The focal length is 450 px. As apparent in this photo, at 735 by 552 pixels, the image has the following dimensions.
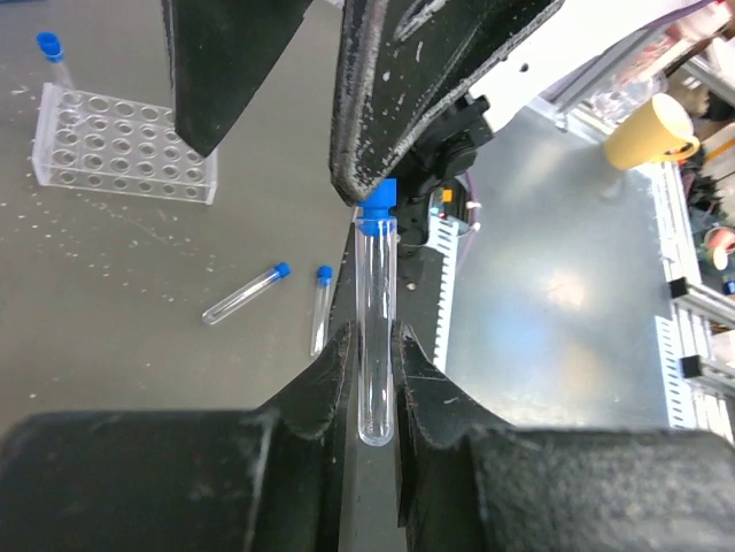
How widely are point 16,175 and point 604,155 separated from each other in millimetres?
798

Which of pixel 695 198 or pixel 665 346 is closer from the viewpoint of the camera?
pixel 665 346

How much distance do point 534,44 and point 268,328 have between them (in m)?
0.324

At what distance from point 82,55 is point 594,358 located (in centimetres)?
64.6

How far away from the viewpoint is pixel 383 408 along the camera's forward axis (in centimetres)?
14.5

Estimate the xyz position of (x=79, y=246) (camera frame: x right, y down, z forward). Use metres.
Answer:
(-0.233, -0.024, 0.352)

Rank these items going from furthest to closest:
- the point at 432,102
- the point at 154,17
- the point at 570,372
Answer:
the point at 570,372, the point at 154,17, the point at 432,102

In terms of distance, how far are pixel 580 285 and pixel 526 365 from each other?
0.166 metres

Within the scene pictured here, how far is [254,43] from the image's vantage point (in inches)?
5.81

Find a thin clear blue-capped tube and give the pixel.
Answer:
(376, 276)

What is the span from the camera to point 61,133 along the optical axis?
1.224 ft

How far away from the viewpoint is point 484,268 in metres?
0.537

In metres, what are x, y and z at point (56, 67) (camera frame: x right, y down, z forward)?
(-0.243, -0.161, 0.340)

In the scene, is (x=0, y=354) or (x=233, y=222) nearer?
(x=0, y=354)

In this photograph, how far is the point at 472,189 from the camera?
0.575 m

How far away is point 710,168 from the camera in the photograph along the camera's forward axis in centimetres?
279.6

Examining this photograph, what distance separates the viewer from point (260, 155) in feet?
1.501

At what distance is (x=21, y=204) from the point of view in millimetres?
345
